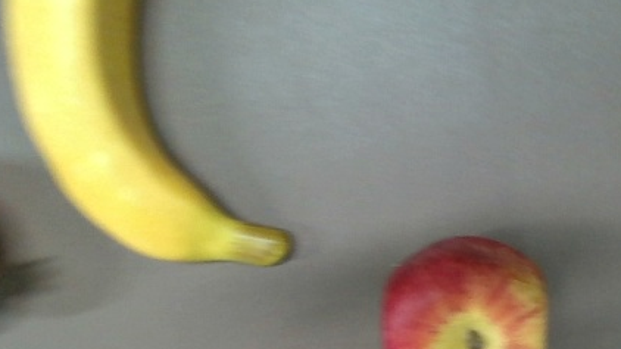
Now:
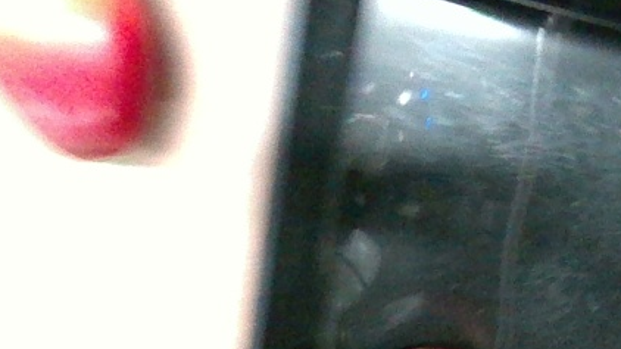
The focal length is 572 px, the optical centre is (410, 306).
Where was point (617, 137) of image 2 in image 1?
out of view
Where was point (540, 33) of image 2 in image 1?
out of view
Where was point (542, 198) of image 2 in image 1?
out of view
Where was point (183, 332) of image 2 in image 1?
[535, 133]
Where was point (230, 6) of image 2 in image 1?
out of view
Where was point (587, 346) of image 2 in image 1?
out of view
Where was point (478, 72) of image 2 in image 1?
out of view
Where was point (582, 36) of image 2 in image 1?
out of view
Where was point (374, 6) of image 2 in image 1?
out of view
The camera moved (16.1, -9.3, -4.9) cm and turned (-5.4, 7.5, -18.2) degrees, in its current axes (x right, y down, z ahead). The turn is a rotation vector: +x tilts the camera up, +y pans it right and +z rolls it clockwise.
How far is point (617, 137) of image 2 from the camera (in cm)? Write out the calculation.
Match in image 1: out of view, so can't triangulate
Depth ≈ 24.8 cm
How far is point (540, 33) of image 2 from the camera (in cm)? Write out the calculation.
Match in image 1: out of view, so can't triangulate
Depth ≈ 23.3 cm
